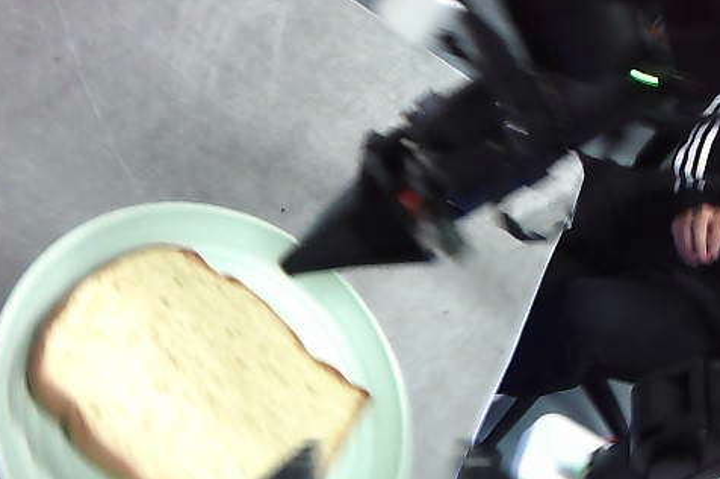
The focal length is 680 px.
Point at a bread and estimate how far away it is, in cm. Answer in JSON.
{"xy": [176, 380], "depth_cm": 27.2}
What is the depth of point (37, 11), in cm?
64.1
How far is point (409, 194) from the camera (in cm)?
30.1
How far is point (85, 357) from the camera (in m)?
0.260
